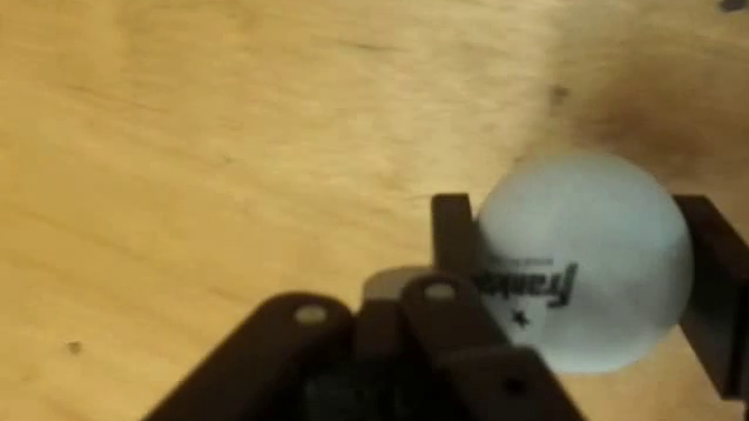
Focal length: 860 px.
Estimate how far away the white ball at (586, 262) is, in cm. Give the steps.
True size ~ 3.8 cm
Edge pixels: (503, 179), (661, 337)
Size in the image = sqrt((661 - 503)**2 + (337 - 179)**2) = 223 px
Depth = focal length * true size / size in the image = 860 * 3.8 / 223 = 14.7 cm
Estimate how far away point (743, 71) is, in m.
0.201
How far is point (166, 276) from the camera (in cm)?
26.9
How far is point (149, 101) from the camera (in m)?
0.257
